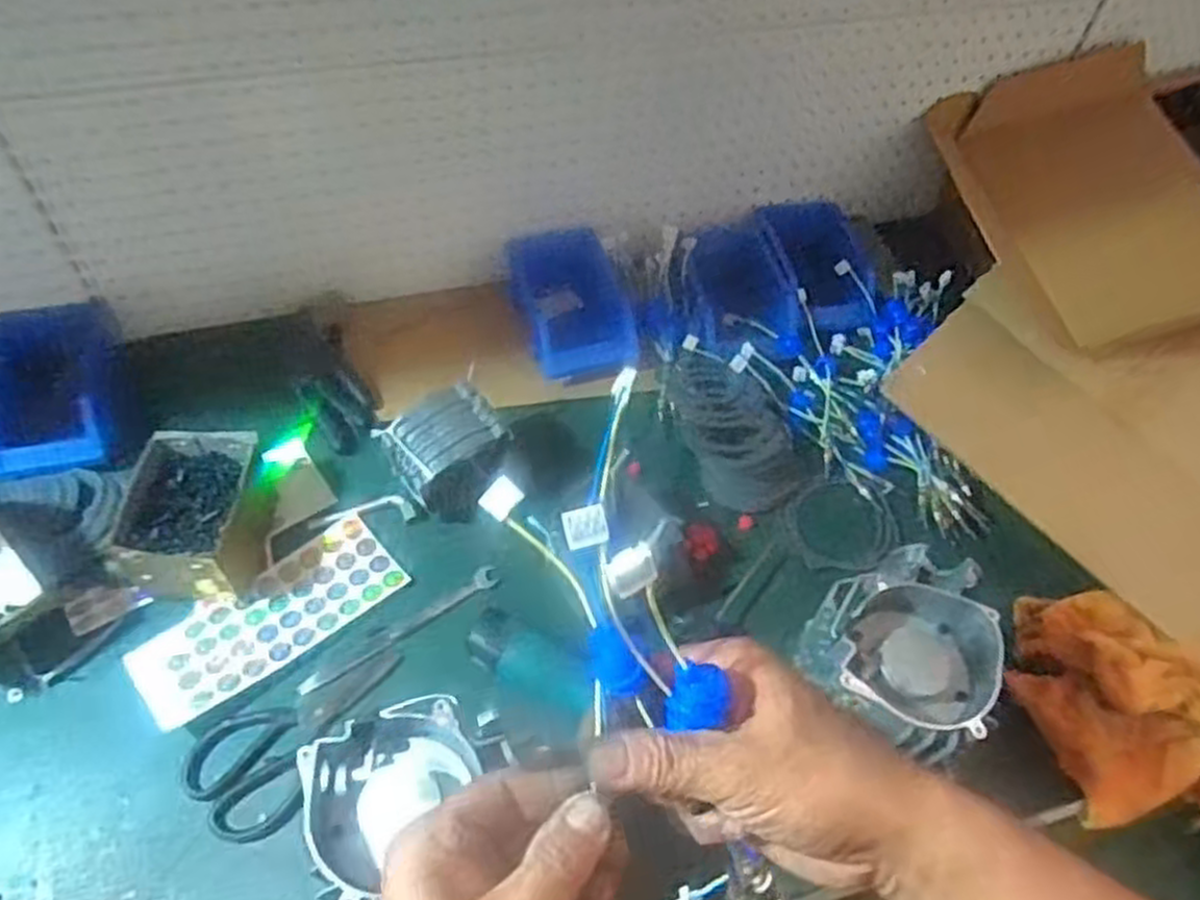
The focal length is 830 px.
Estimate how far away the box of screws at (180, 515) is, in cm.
81.1
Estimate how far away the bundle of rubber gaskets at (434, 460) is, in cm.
84.9
